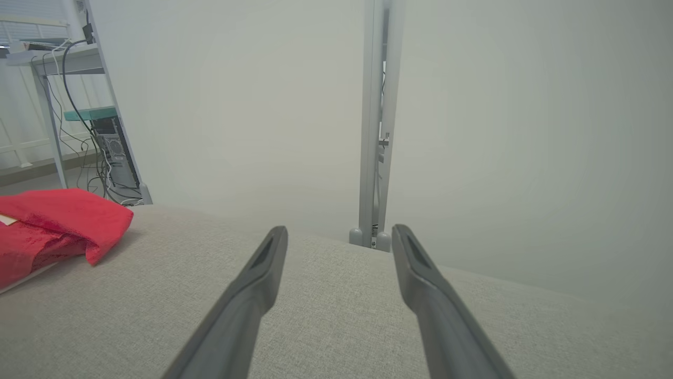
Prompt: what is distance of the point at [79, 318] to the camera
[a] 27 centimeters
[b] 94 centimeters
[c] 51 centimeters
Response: a

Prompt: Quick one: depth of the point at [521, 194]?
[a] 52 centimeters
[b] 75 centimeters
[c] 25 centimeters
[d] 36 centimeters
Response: a

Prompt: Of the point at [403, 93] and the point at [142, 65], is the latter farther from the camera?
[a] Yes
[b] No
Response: a

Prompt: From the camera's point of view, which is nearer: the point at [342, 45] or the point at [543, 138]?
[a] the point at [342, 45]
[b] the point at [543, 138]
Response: b

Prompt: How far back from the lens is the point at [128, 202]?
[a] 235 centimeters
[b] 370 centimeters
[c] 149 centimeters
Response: c

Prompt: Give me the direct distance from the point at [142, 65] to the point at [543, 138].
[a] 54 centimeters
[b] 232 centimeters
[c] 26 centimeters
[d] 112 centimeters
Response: d

